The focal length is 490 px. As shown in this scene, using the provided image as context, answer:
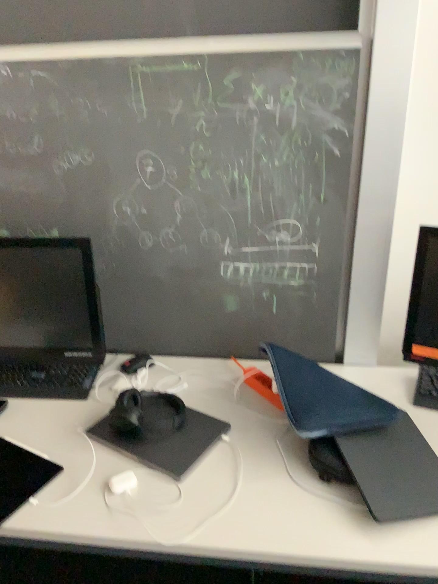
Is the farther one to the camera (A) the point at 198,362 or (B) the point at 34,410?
(A) the point at 198,362

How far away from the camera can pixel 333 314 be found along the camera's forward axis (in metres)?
1.51

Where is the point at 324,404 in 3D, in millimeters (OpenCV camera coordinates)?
(246, 275, 1134)

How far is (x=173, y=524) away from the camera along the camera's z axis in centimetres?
100

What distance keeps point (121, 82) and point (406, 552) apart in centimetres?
129

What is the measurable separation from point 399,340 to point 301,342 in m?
0.41

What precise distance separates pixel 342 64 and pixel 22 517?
1.28m

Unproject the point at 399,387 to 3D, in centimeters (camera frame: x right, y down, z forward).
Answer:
(52, 29, 139)

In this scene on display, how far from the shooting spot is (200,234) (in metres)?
1.46

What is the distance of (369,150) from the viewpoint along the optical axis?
1.30 m

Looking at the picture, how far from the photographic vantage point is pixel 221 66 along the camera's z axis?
4.17 ft

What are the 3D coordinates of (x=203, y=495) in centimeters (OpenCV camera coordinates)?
(-3, 46, 106)

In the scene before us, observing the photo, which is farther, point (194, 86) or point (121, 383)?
point (121, 383)

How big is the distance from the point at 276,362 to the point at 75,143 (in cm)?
84

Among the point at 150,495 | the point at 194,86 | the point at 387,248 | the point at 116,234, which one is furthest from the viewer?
the point at 387,248

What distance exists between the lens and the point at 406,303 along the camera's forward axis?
65.9 inches

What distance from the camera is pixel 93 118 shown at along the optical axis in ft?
4.48

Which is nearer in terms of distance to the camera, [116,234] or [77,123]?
[77,123]

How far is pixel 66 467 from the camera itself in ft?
3.73

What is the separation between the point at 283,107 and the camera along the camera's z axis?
4.22 feet

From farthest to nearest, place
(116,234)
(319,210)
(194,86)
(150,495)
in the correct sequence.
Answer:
(116,234) → (319,210) → (194,86) → (150,495)

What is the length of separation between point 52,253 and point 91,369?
374 millimetres

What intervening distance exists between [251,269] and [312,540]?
0.76 metres
